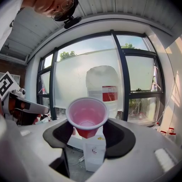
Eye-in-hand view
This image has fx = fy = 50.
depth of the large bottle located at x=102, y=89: 33.3 centimeters.
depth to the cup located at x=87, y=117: 10.7 centimeters.
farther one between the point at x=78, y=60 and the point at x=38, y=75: The point at x=38, y=75.
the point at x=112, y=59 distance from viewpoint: 93.5 centimeters.
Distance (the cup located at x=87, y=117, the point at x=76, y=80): 108.5 centimeters.
